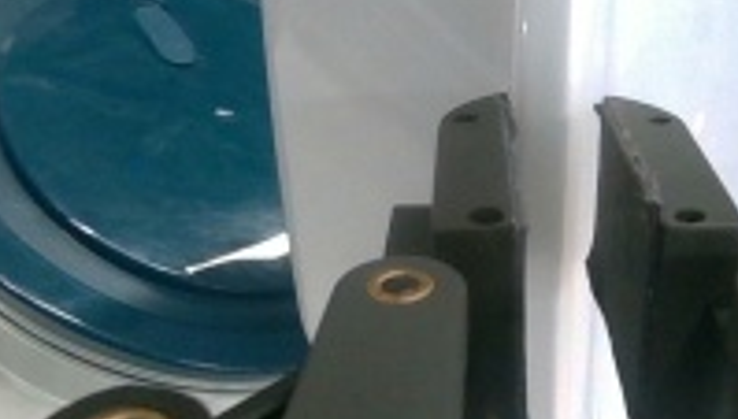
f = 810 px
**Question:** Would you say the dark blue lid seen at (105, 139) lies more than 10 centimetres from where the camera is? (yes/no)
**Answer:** yes

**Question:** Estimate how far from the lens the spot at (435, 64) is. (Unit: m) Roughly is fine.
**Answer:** 0.13

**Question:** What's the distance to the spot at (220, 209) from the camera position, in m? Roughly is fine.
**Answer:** 0.21

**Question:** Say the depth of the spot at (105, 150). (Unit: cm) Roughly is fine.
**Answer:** 21

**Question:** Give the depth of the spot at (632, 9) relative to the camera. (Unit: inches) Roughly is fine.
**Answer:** 6

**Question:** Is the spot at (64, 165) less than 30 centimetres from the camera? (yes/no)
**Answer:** yes

